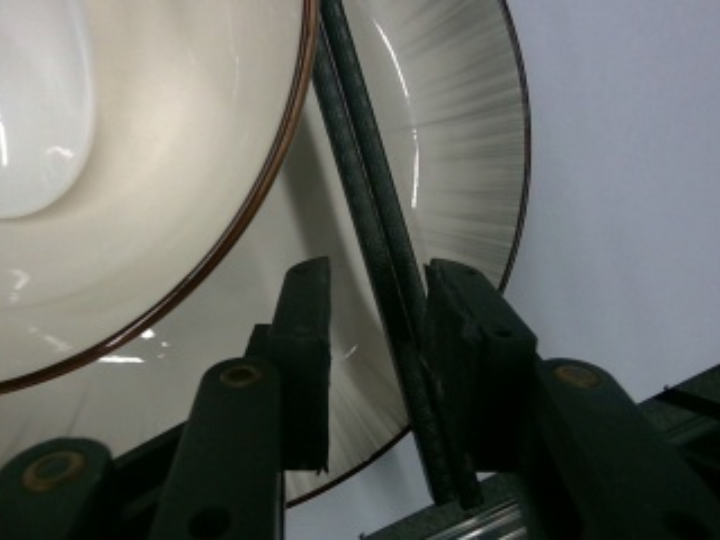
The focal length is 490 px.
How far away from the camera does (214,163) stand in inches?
4.38

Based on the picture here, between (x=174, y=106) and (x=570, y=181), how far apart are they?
117 millimetres

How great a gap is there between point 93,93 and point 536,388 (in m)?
0.103

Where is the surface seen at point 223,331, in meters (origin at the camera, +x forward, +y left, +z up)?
(0.134, 0.038, -0.017)

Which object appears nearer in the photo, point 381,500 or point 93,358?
point 93,358

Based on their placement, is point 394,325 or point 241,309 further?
point 241,309

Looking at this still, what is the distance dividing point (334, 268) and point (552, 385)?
7.9cm

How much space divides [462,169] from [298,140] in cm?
4.4

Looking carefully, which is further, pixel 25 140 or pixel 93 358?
pixel 25 140

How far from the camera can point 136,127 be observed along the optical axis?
0.370ft

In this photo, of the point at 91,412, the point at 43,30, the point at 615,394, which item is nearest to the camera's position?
the point at 615,394

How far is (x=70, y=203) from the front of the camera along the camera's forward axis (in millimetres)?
110

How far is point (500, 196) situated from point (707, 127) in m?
0.088

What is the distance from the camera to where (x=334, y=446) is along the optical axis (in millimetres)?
130

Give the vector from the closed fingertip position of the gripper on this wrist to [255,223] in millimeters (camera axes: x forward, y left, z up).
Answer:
(18, 32, 21)

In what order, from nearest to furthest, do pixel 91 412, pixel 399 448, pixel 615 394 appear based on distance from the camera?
1. pixel 615 394
2. pixel 91 412
3. pixel 399 448

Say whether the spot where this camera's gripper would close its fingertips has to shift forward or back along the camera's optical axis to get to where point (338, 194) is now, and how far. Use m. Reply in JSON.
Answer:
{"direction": "forward", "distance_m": 0.021}

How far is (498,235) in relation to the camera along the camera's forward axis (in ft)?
0.417

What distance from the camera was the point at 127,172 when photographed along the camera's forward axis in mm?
114

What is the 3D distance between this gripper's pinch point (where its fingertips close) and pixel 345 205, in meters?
0.035

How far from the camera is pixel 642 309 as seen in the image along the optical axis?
166 millimetres

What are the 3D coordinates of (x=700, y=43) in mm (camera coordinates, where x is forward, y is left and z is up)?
(157, -106, 71)

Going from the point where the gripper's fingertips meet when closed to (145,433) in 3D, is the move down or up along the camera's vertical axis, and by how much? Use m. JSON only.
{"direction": "down", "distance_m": 0.036}

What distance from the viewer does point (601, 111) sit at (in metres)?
0.153

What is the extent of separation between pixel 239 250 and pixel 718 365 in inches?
6.90

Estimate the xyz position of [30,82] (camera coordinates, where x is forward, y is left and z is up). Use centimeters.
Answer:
(9.7, 6.8, 3.9)

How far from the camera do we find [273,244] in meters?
0.133
